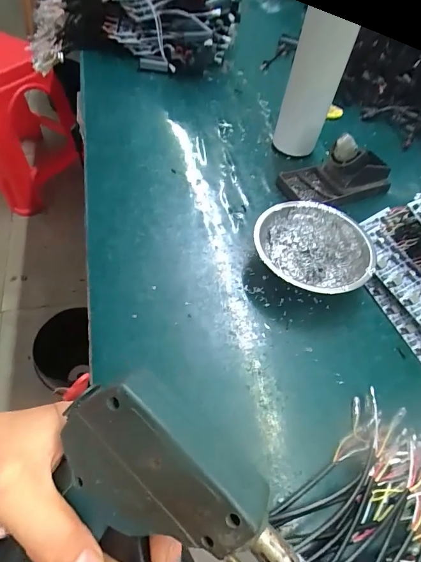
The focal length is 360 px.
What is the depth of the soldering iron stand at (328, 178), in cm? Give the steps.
Edges: (291, 200), (370, 151)
Physical size: about 12.1 cm
Size in pixels = sqrt((370 - 291)^2 + (200 - 151)^2) = 93 px
Distance from the camera = focal length * physical size / size in pixels = 360 * 12.1 / 93 = 46.8 cm
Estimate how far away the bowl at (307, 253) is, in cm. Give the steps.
Edges: (255, 248), (373, 248)
Physical size: about 13.1 cm
Size in pixels = 373 - 255 = 118 px
Distance from the camera = focal length * physical size / size in pixels = 360 * 13.1 / 118 = 40.0 cm
